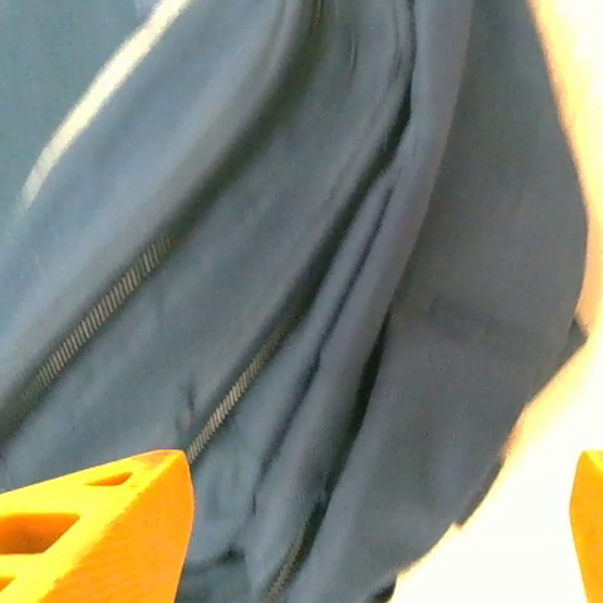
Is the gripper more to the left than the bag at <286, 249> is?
nope
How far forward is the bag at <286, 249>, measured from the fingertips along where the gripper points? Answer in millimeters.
76 millimeters
